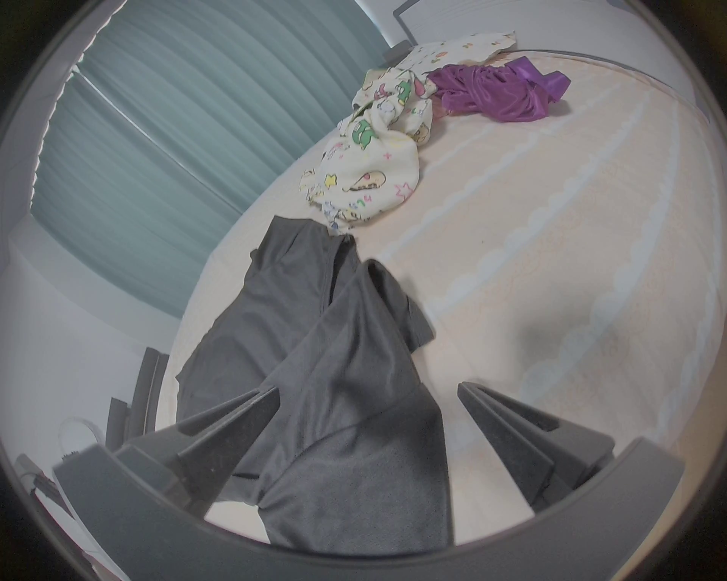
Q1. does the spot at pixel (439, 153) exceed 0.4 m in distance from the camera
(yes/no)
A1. No

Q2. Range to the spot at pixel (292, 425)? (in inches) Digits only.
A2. 5.3

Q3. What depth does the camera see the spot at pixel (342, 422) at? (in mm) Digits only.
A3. 117

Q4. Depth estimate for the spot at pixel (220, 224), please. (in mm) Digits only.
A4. 1386

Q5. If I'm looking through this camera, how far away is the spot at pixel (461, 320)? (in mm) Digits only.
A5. 118

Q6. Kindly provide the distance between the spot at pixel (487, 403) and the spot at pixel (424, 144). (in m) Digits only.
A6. 0.331

